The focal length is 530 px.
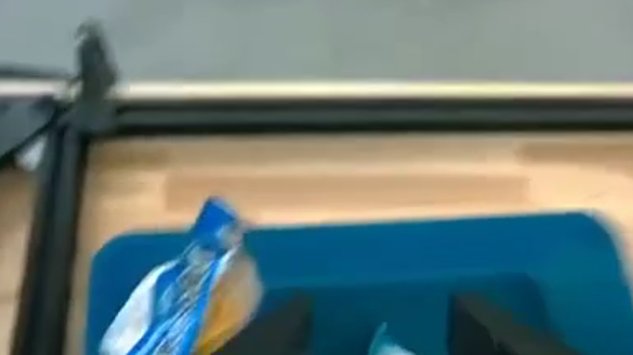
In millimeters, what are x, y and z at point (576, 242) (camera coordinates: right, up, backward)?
(139, -35, -277)

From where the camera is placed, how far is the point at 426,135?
1.180 feet

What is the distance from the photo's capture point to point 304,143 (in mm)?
351

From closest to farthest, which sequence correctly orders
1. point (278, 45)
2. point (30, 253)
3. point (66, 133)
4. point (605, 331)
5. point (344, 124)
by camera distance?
point (605, 331)
point (30, 253)
point (66, 133)
point (344, 124)
point (278, 45)

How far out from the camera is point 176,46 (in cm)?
143.7

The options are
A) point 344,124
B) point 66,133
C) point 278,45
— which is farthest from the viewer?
point 278,45

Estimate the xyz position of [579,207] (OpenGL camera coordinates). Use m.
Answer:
(0.172, -0.020, -0.342)

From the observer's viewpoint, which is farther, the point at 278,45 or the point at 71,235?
the point at 278,45

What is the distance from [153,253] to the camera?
24.3 centimetres

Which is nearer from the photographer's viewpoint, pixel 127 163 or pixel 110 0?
pixel 127 163

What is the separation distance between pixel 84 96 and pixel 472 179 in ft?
0.803

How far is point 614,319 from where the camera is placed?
0.258 m

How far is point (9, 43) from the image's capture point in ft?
4.643

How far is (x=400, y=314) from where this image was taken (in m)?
0.299

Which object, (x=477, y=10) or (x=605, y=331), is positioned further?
(x=477, y=10)

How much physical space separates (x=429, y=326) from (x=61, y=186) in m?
0.224

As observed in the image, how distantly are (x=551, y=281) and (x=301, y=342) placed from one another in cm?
26.6

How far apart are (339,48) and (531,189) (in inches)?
46.25

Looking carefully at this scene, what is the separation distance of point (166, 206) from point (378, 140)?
14.2 centimetres

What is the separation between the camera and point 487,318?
88 millimetres

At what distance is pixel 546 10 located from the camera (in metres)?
1.572

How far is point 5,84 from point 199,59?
1.125m

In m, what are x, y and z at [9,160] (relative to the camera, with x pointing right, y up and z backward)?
(-0.177, 0.009, -0.312)
